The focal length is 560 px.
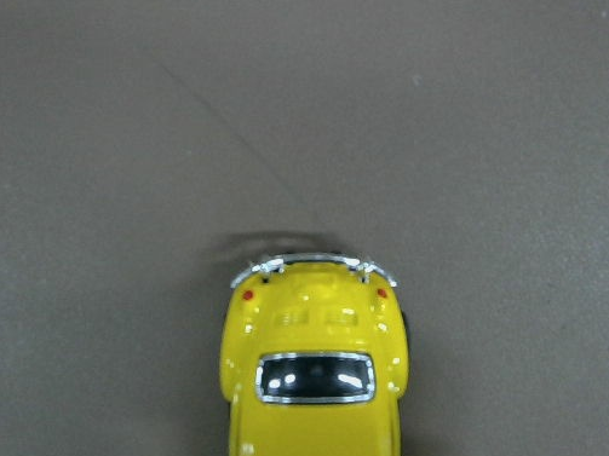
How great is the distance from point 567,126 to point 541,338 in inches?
2.22

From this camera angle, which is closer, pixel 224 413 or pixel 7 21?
pixel 7 21

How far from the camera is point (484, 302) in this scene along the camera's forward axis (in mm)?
150

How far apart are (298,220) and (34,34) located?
0.078 m

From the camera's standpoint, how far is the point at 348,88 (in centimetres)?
13.9

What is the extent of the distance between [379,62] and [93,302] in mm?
96

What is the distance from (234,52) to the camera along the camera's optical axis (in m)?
0.137

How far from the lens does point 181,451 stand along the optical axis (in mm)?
158

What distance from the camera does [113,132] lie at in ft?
0.460

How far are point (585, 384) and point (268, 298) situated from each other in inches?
3.65

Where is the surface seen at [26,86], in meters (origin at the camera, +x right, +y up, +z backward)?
(-0.068, 0.035, -0.138)

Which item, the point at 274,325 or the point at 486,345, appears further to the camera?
the point at 486,345

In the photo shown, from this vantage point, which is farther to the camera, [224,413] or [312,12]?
[224,413]

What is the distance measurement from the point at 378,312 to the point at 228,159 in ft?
0.175

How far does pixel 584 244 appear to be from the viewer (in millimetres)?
147

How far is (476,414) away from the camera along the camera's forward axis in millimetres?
156

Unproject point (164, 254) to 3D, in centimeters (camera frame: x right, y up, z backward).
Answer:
(-3.7, -0.7, -14.6)

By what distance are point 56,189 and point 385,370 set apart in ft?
0.307

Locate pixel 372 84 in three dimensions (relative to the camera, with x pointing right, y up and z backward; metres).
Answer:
(0.017, 0.035, -0.139)

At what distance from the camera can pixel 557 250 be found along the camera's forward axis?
0.147 m

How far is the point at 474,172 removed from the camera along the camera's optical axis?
143 mm
